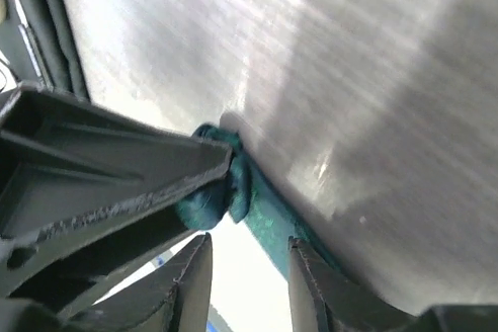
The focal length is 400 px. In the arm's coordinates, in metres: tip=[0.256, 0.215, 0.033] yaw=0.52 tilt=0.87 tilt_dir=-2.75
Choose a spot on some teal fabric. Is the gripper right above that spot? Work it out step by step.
Teal fabric: at (245, 193)
Going straight down, the gripper lands at: (287, 219)
Error right in the picture ~ -0.021 m
Error up in the picture ~ 0.002 m
Picture right, in the arm's axes = (cos(yaw), sin(yaw)) = (cos(0.52), sin(0.52)) = (0.868, 0.497)
Picture up, in the arm's axes = (-sin(yaw), cos(yaw)) = (-0.497, 0.868)
Move = error right * picture right + error up * picture up = -0.021 * (0.868, 0.497) + 0.002 * (-0.497, 0.868) = (-0.019, -0.009) m
Target = tip + move = (0.256, 0.215) + (-0.019, -0.009) = (0.237, 0.206) m
Length of the move = sqrt((-0.019)**2 + (-0.009)**2) = 0.021 m
Lined up (within 0.02 m)? 0.021 >= 0.02, so no
